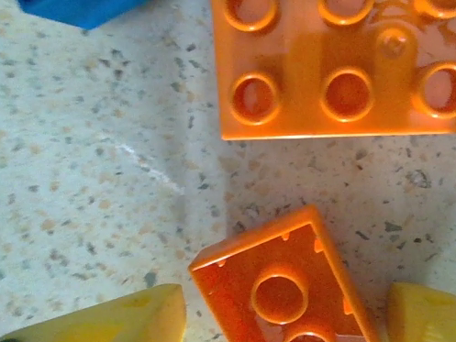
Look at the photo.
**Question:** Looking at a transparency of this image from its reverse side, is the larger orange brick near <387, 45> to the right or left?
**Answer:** left

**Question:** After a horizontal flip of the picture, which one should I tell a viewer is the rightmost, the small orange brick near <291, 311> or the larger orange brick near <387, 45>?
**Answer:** the small orange brick

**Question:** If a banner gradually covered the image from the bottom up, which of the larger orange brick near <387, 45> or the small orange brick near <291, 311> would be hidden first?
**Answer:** the small orange brick

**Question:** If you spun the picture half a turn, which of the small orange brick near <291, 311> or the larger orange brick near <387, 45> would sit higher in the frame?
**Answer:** the small orange brick

